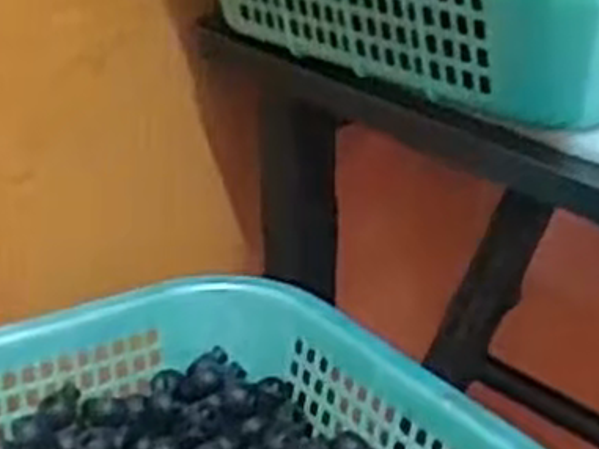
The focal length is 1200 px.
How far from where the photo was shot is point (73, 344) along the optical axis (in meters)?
0.595

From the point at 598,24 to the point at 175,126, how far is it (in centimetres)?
28.7

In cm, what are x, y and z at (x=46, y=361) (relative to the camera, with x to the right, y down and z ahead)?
(-11.9, 6.5, 58.6)

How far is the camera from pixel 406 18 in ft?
1.668

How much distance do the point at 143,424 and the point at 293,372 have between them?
0.080 meters

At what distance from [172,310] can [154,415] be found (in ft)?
0.196

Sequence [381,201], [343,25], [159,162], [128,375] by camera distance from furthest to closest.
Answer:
[381,201], [159,162], [128,375], [343,25]

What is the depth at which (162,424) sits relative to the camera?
22.77 inches

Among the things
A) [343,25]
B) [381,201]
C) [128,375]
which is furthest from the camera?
[381,201]

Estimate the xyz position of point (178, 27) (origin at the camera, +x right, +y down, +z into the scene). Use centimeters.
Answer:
(-6.5, -10.6, 65.7)

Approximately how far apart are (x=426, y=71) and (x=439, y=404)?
146mm

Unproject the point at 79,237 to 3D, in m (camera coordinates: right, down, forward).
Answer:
(-0.119, 0.007, 0.673)

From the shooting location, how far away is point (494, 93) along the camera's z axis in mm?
486

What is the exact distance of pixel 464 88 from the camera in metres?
0.497

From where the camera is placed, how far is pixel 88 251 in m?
0.680

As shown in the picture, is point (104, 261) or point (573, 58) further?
point (104, 261)

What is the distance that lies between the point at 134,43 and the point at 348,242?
1.191ft

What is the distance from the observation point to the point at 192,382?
0.605 m

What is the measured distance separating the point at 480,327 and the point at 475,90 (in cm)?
18.8

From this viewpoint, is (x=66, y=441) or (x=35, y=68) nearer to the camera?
(x=66, y=441)

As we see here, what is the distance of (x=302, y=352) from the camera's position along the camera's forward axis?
0.607 m

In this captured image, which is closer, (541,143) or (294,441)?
(541,143)

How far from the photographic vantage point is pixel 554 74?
1.575 ft
